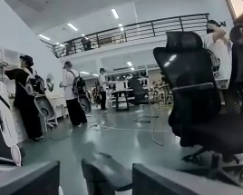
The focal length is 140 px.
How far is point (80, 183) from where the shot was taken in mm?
1003

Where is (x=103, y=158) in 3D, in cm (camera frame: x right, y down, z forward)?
(-2.1, 7.9, 16.7)

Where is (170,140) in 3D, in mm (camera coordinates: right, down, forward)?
(662, 567, 1768)

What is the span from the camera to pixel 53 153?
5.213 feet

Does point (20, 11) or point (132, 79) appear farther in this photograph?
point (20, 11)

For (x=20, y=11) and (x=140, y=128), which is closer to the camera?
(x=140, y=128)

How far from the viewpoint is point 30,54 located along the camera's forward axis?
115.27 inches

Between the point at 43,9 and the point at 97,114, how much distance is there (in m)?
5.718

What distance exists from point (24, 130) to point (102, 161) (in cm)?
275.3

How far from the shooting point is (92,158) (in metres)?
0.169

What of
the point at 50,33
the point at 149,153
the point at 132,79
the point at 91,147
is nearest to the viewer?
the point at 149,153

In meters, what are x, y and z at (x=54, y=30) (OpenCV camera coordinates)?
(-3.266, -3.461, 5.952)

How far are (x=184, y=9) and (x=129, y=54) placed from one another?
3.083 m

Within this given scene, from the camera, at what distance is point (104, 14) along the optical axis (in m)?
5.756

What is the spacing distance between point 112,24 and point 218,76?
18.934 ft

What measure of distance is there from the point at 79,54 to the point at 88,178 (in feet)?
20.520

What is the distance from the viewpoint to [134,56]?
19.596 feet

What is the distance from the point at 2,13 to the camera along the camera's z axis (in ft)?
6.587

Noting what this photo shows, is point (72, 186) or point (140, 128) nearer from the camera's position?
point (72, 186)

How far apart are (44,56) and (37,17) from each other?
3799 mm

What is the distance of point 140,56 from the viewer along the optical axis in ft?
19.578

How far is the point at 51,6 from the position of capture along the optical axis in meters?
5.143

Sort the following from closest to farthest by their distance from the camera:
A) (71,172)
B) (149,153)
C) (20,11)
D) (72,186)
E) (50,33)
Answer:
(72,186)
(71,172)
(149,153)
(20,11)
(50,33)
